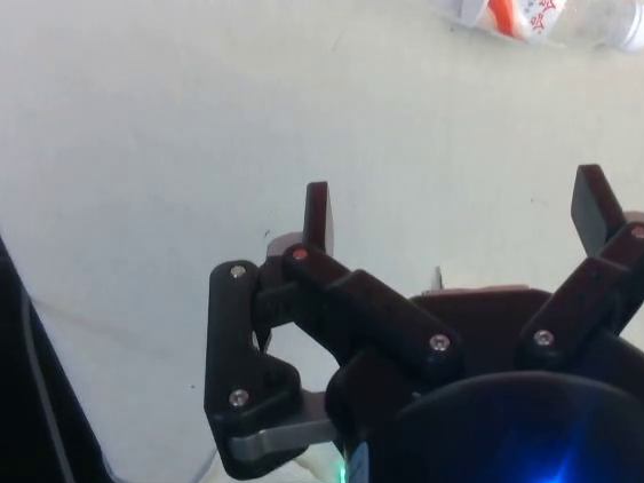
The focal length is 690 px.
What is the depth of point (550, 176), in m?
0.578
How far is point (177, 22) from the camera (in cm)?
49.4
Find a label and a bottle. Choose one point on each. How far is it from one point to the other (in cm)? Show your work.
Label: pixel (524, 20), depth ≈ 44.2 cm
Bottle: pixel (578, 23), depth ≈ 44.5 cm
Difference across the image ≈ 3.5 cm
Depth difference = 44.5 − 44.2 = 0.3 cm
Distance = √(difference across the image² + depth difference²) = √(3.5² + 0.3²) = 3.5 cm
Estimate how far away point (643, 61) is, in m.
0.519
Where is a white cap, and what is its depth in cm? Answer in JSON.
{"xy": [642, 31], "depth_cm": 46.2}
